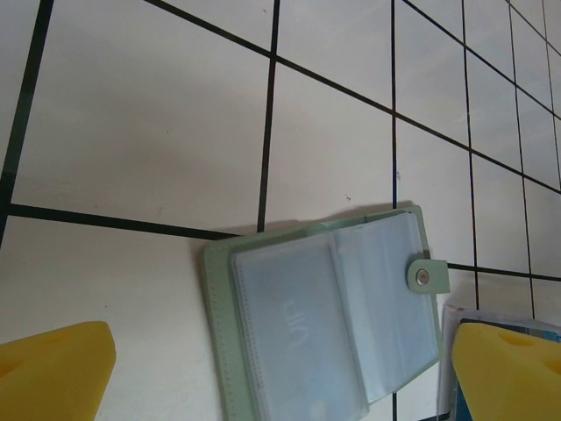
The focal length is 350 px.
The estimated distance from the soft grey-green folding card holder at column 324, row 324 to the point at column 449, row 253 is 0.136 meters.
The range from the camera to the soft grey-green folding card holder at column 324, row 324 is 0.169 meters.
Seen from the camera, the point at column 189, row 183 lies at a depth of 0.150 meters.
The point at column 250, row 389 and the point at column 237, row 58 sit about 0.156 meters from each other.
